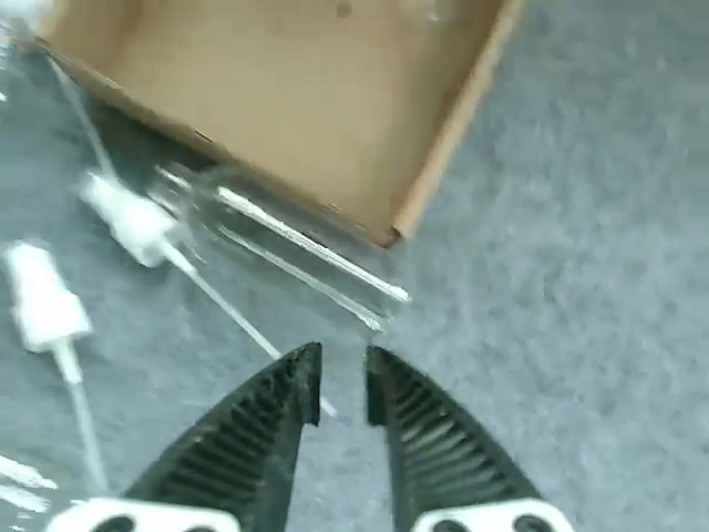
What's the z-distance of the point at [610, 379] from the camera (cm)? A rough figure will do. around 23 centimetres
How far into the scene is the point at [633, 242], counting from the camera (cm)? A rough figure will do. around 24 centimetres
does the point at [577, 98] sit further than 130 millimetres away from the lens yep
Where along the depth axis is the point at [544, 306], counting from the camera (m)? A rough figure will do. around 0.23 metres
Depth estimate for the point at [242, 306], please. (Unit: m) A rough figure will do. around 0.22 metres
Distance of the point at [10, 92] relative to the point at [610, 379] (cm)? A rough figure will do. around 30 centimetres
